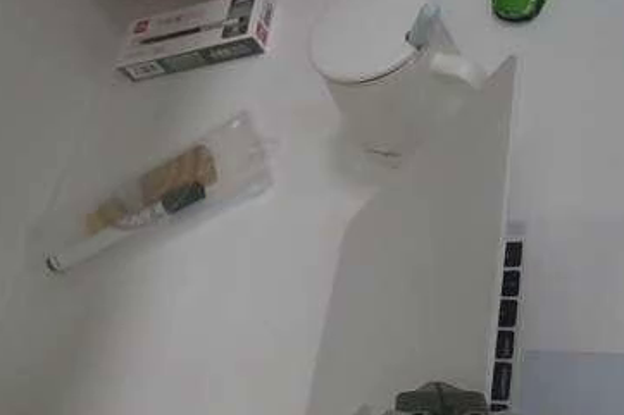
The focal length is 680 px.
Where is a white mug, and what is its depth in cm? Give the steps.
Position in the image: (385, 52)
Endpoints: (338, 104), (444, 28)
Span in pixels = sqrt((444 - 338)^2 + (104 - 28)^2) = 130 px
Actual span: about 8.1 cm
Distance from the camera = focal length * actual span / span in pixels = 680 * 8.1 / 130 = 42.4 cm
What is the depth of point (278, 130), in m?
0.541
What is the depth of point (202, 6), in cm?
61.3
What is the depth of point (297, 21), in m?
0.594
